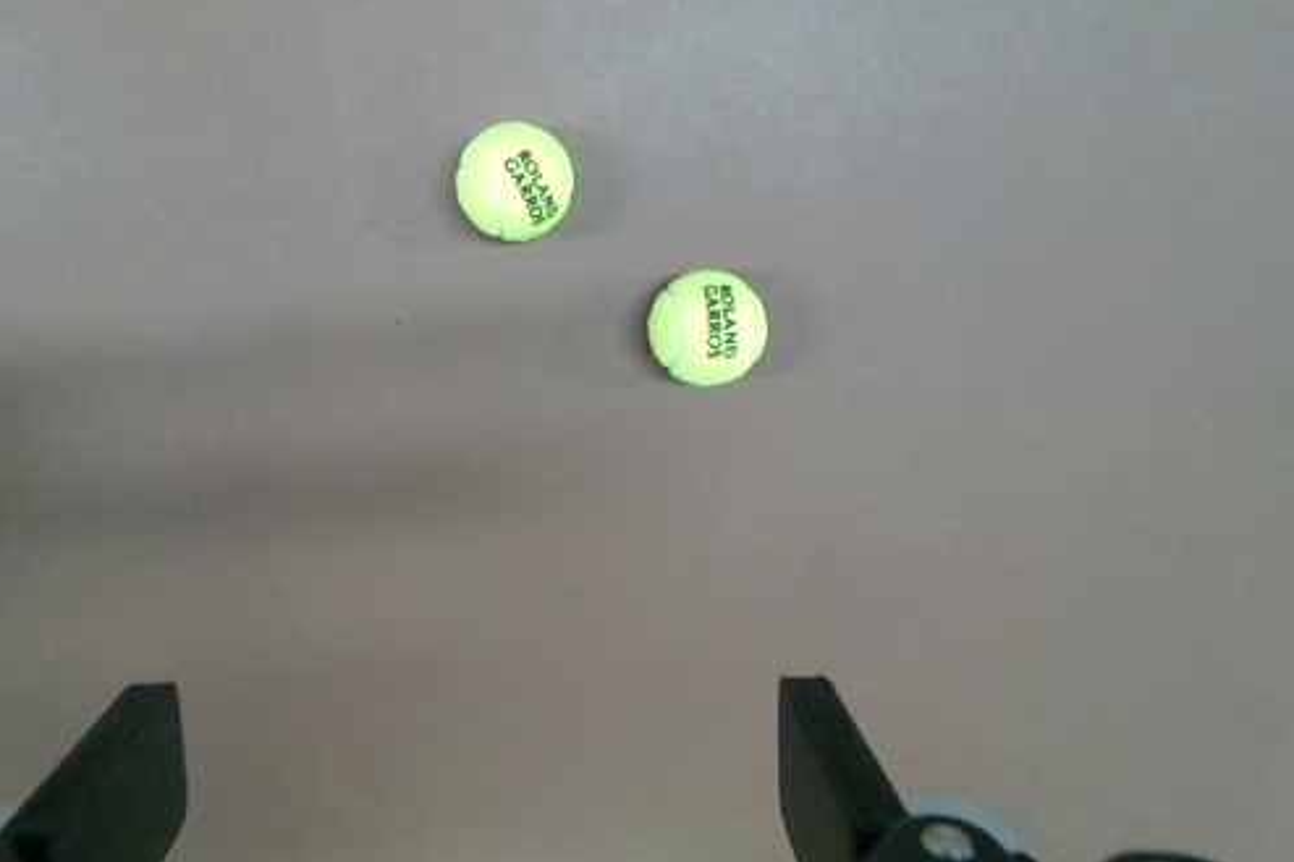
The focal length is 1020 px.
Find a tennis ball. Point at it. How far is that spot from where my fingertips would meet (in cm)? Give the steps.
Where the fingertips would meet: pixel (481, 698), depth ≈ 16.4 cm
Tennis ball: pixel (517, 179), depth ≈ 56.9 cm
Ahead = object depth − fingertip depth = 56.9 − 16.4 = 40.5 cm
Right of the fingertips ≈ -0.7 cm
Down from the fingertips ≈ -14.4 cm
Distance = √(ahead² + right² + down²) = √(40.5² + (-0.7)² + (-14.4)²) = 43.0 cm
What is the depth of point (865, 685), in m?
0.678
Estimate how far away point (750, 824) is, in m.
0.698
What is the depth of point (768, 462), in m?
0.654
